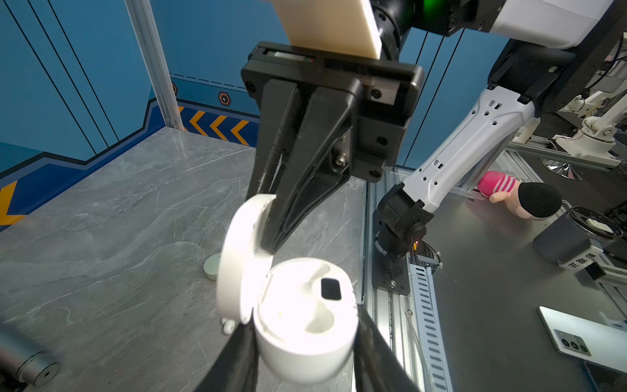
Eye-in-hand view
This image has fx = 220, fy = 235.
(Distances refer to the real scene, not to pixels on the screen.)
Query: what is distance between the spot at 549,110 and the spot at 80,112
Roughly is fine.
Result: 92 centimetres
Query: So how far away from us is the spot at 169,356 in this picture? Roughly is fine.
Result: 32 centimetres
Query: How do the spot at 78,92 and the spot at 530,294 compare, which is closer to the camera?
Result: the spot at 530,294
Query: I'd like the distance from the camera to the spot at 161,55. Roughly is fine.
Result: 68 centimetres
